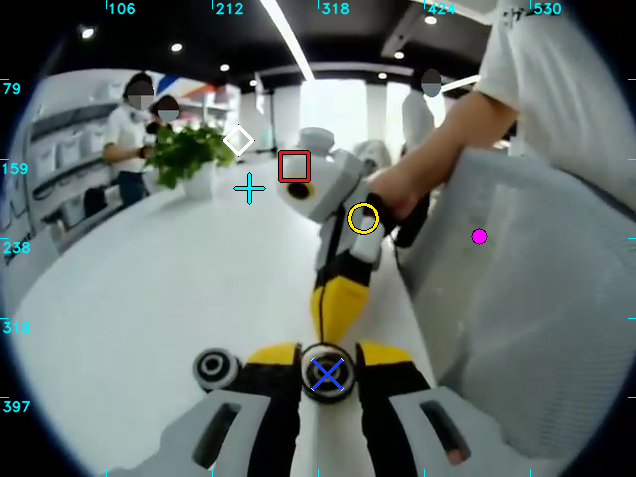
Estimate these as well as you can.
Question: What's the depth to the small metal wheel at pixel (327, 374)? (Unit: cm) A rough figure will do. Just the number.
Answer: 13

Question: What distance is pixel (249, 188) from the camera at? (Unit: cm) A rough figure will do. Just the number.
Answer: 75

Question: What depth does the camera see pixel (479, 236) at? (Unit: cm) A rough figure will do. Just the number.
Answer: 18

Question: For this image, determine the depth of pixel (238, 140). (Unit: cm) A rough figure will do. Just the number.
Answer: 418

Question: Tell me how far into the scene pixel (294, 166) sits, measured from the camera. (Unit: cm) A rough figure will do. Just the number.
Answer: 18

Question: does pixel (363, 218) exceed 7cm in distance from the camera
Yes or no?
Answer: yes

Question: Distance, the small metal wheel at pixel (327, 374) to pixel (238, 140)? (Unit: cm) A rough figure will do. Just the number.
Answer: 515

